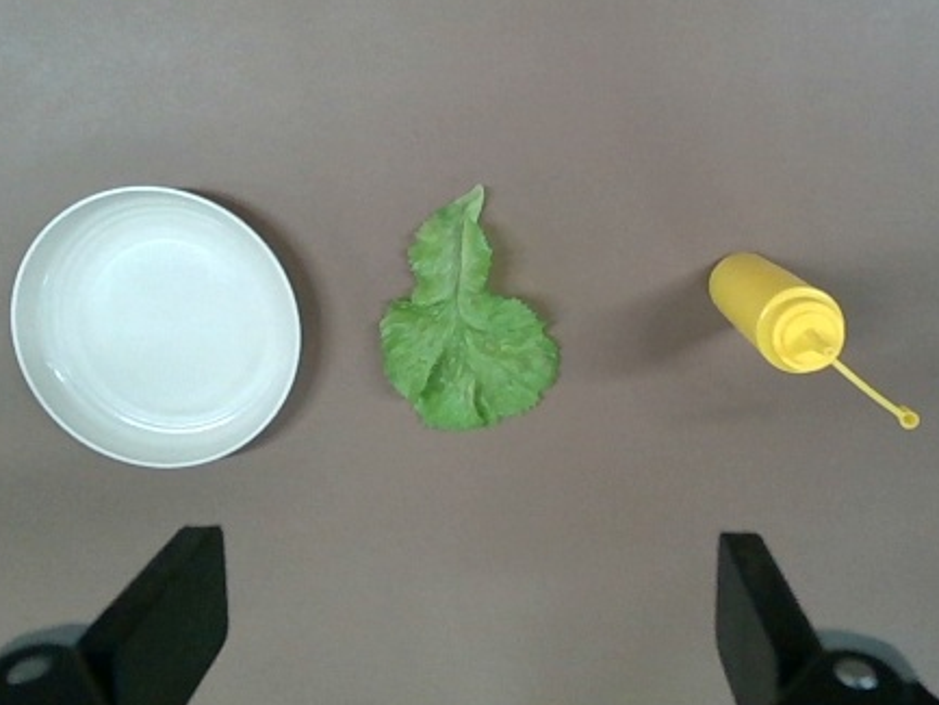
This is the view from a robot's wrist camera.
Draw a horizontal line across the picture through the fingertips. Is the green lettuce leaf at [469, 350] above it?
Yep

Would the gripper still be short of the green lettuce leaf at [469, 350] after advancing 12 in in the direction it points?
Yep

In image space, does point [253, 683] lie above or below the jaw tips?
Below

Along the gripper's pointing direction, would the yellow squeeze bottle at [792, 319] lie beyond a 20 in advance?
Nope

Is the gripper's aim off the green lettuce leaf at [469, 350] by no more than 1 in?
Nope

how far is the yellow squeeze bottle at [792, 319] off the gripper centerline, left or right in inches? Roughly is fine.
Right: 6 in

